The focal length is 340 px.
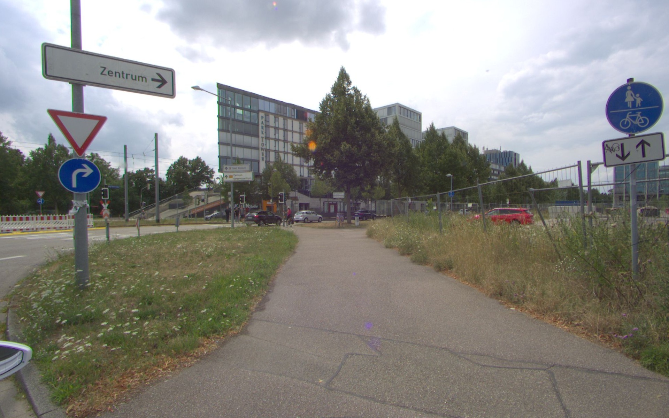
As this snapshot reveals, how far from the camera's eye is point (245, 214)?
38.9 metres

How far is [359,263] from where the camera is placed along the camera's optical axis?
9428 millimetres

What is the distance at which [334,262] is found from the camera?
31.6 ft

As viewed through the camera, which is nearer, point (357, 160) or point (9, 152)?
point (357, 160)

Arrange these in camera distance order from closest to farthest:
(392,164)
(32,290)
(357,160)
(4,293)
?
1. (32,290)
2. (4,293)
3. (357,160)
4. (392,164)

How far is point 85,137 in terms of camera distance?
19.7 feet

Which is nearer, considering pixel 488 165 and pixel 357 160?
pixel 357 160

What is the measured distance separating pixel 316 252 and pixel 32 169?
2282 inches

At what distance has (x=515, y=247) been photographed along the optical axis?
21.9ft

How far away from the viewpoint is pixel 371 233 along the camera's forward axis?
1758 centimetres

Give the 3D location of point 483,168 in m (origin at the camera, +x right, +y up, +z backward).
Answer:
(23.20, 7.01, -53.56)

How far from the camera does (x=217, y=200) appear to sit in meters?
77.0

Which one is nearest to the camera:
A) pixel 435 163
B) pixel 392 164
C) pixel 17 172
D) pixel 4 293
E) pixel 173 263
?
pixel 4 293

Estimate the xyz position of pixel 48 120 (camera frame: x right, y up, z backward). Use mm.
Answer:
(-4820, 1531, -5761)

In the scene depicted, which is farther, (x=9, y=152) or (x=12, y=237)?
(x=9, y=152)

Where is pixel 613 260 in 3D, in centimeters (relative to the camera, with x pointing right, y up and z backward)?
(382, -60, -468)

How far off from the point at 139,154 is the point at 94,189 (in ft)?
111

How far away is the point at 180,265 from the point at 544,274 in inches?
311

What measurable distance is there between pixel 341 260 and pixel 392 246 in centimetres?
329

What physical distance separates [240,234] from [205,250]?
9.27m

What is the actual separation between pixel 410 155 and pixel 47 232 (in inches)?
1348

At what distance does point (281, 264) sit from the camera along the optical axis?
949cm

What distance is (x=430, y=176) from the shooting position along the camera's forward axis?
40.4 m
